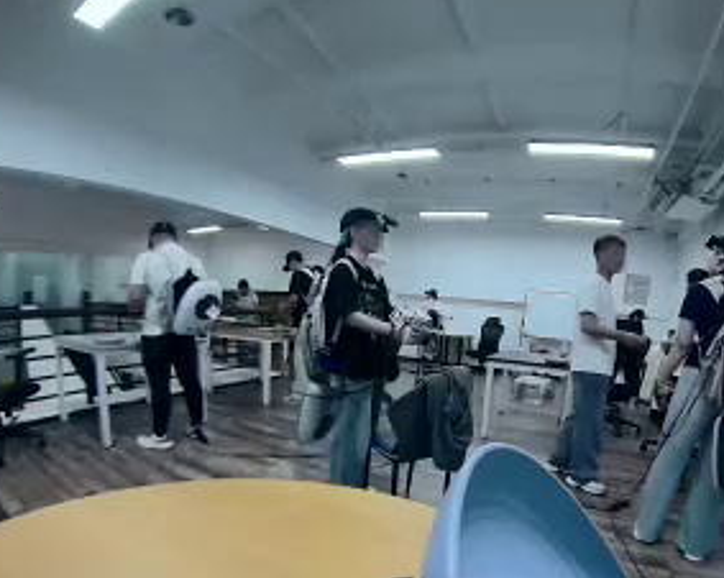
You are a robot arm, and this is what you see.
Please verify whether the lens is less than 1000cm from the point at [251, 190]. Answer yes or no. Yes
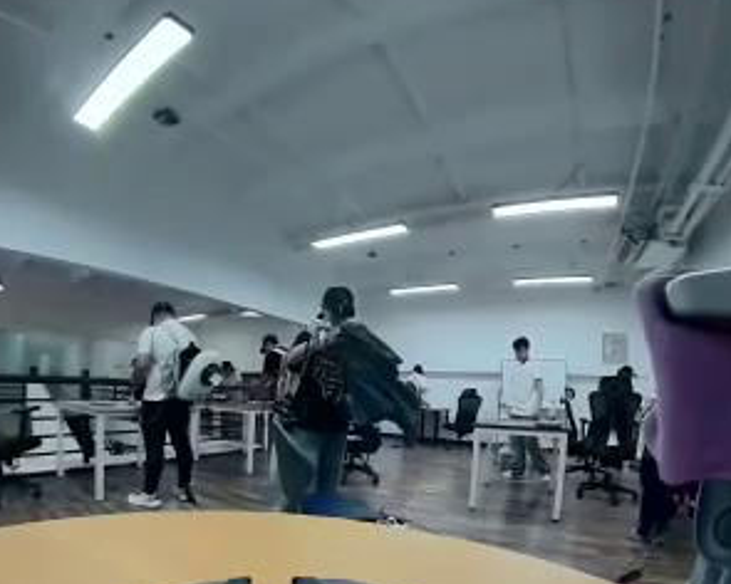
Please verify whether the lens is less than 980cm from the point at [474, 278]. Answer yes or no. Yes
